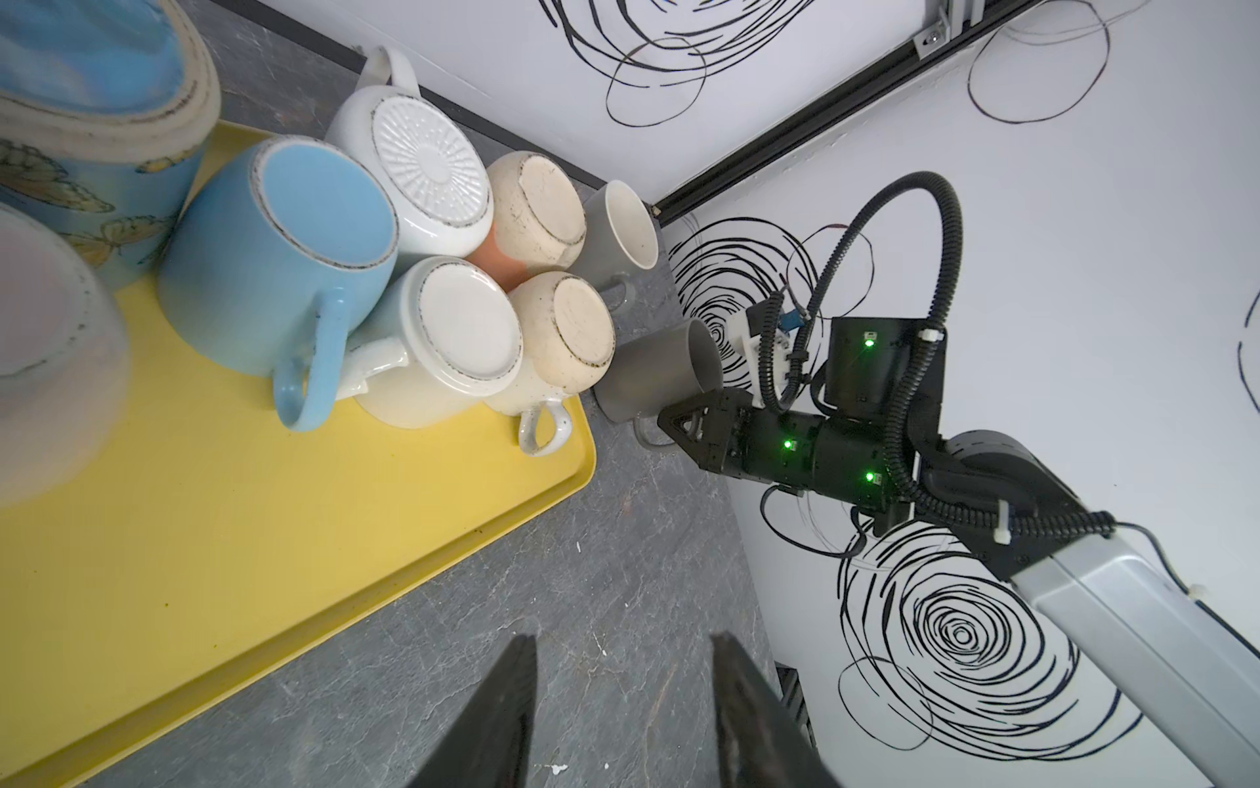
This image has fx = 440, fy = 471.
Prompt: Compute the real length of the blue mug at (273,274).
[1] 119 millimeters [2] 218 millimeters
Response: [1]

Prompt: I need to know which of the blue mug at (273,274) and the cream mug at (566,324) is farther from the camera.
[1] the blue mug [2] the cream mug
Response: [2]

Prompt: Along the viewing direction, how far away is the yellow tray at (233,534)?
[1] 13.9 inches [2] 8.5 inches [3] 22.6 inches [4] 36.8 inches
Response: [2]

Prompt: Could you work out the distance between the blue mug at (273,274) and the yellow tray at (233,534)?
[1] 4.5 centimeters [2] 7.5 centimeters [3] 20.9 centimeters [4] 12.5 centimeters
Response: [4]

